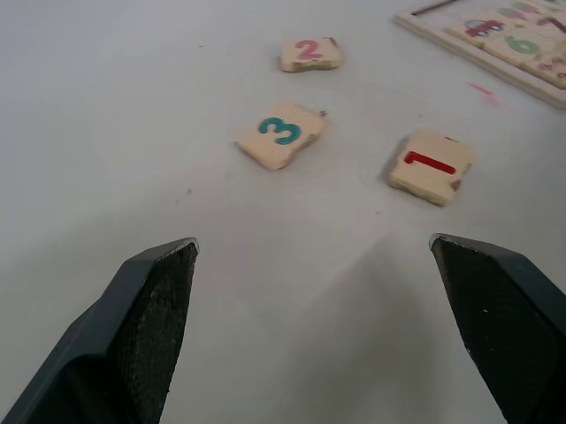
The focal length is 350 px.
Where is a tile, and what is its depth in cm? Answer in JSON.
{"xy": [433, 163], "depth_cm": 14.8}
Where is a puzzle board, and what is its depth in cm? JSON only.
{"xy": [514, 39], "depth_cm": 20.3}
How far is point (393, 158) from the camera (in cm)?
15.8
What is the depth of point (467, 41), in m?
0.208
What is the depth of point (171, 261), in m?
0.082
